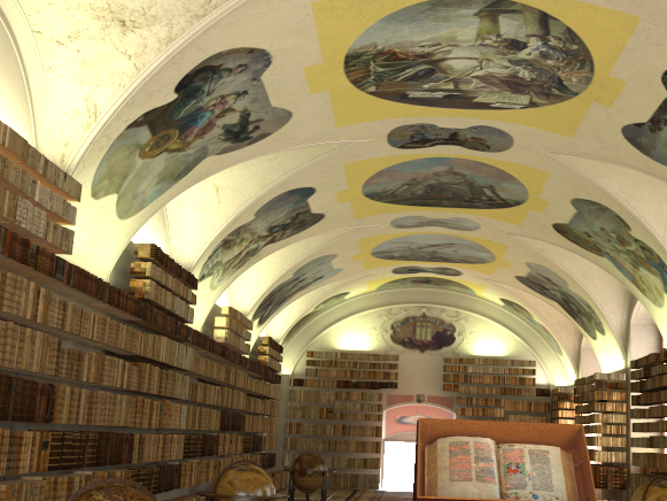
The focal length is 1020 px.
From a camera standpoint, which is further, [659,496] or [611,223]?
[611,223]

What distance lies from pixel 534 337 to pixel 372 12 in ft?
86.4

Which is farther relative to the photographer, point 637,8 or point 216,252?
point 216,252

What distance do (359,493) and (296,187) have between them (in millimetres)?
15270

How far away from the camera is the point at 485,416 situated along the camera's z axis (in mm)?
37618

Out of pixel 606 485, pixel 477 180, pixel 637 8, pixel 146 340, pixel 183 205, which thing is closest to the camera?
pixel 637 8

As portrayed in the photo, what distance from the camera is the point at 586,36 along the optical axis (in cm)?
1369

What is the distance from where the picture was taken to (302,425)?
37.2 metres

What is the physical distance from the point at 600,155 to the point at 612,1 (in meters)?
5.97

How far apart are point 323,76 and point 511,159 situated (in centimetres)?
598

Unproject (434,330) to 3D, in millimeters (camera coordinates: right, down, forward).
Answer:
(3819, 3007, 38318)

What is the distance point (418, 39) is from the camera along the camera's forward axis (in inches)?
574

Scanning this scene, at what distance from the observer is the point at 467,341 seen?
38.2 m

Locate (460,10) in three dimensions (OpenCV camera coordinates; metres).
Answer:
(1.72, -3.24, 13.58)

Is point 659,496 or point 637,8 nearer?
point 637,8

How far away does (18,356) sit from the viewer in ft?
38.0

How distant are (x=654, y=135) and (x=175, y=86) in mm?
7635

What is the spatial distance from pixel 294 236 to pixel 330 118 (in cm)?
790

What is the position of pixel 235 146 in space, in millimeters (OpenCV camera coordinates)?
(-1621, -1743, 17195)

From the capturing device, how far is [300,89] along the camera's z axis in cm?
1586

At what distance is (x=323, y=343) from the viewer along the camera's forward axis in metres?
38.5

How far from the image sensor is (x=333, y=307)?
127 feet

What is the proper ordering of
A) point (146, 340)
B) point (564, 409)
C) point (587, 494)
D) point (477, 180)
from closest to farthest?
point (587, 494), point (146, 340), point (477, 180), point (564, 409)
